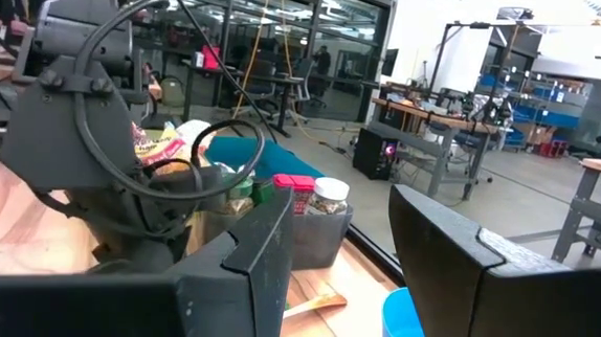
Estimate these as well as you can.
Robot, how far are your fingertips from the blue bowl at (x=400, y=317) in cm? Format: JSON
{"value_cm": 29.2}
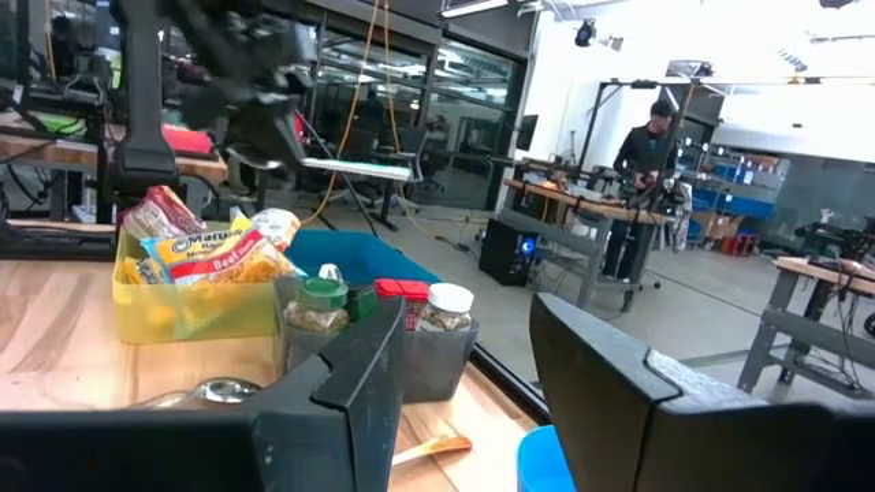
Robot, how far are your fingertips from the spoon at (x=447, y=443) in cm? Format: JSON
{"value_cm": 31.3}
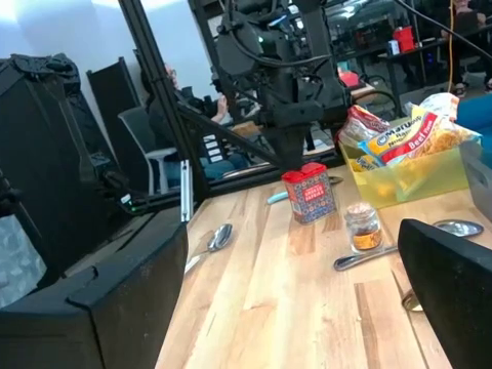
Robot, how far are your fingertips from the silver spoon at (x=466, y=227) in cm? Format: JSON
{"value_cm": 37.1}
